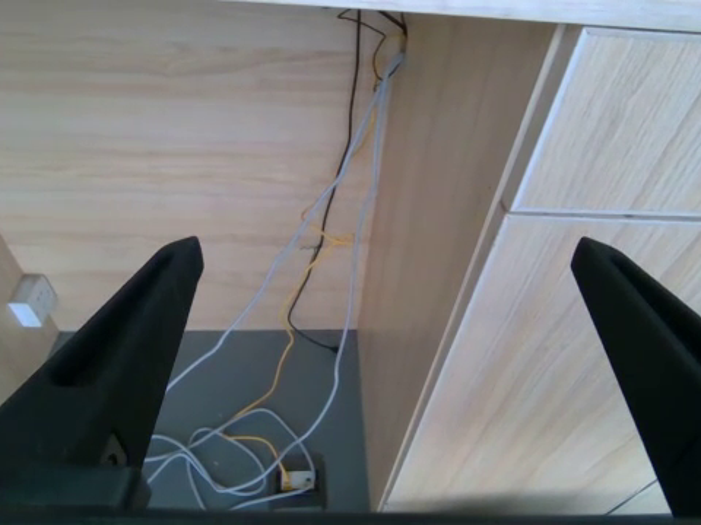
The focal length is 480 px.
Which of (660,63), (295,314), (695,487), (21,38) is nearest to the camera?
(695,487)

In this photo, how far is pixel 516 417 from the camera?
0.567 meters

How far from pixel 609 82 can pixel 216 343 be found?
1.017m

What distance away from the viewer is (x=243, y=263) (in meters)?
1.024

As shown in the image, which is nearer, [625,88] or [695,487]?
[695,487]

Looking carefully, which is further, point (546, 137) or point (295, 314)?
point (295, 314)

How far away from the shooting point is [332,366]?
1.118 m

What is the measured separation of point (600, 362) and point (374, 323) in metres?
0.467

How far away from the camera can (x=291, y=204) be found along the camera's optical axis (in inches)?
36.09

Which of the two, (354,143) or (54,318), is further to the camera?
(54,318)

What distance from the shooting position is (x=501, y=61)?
350mm

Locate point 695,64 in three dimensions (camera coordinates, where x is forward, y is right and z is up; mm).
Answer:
(289, 207, 119)

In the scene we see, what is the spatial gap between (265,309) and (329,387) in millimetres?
232

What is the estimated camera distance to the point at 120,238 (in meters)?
0.964

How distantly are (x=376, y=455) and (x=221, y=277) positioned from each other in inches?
19.37

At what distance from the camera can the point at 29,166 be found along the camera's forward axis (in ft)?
2.739

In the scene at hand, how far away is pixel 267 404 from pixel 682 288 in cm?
84.6

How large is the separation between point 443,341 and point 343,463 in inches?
24.48

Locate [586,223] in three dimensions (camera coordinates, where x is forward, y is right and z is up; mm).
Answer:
(372, 183, 29)

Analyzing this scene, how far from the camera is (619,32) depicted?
0.890 ft

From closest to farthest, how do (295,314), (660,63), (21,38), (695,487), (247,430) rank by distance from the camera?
(695,487) < (660,63) < (21,38) < (247,430) < (295,314)

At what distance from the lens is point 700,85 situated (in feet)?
0.982

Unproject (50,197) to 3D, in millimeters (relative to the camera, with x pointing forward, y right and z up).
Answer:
(882, -546, 117)
